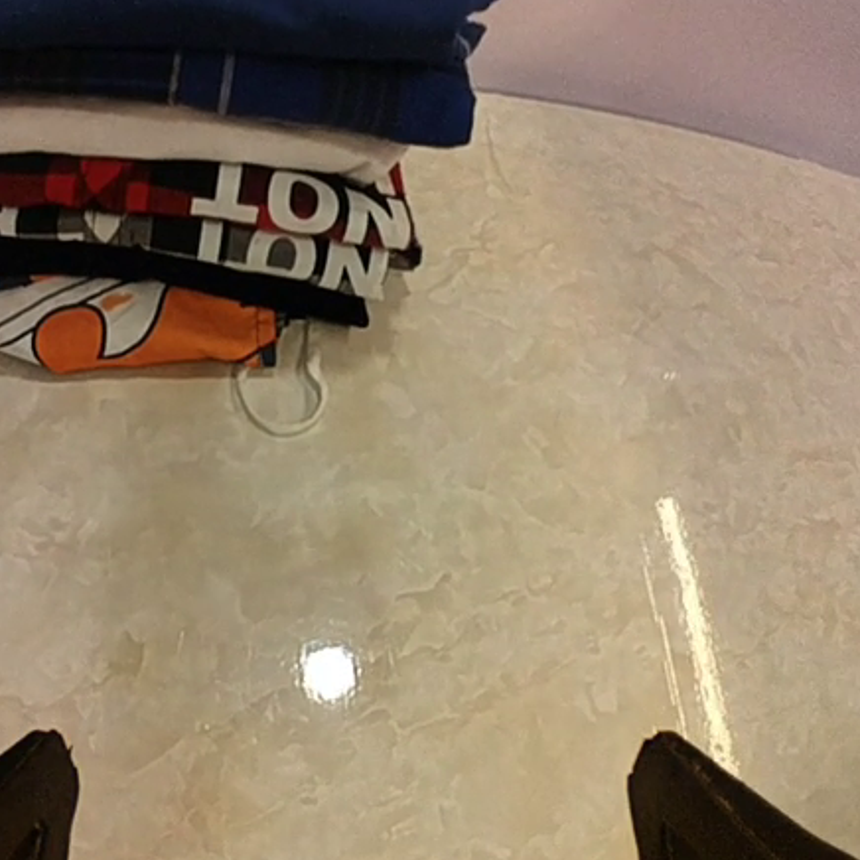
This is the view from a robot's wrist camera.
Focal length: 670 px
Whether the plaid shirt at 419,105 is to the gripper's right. yes
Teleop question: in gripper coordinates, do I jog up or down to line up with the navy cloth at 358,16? up
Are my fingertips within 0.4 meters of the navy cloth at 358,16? yes
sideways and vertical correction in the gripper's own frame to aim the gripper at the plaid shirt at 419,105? 0.027 meters right, then 0.104 meters up
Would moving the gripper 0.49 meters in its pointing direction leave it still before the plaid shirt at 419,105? no
